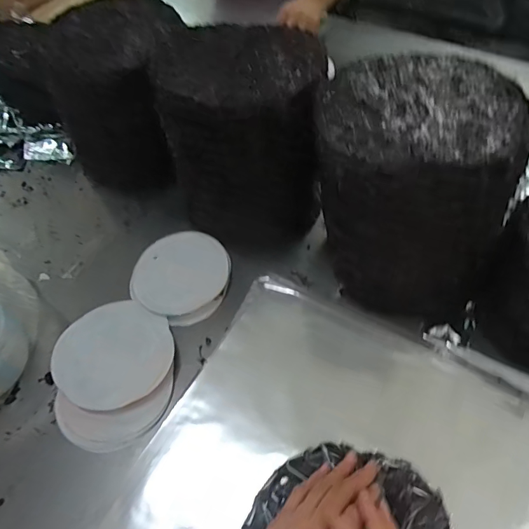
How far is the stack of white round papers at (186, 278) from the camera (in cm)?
58.8
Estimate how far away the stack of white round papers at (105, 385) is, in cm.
52.2
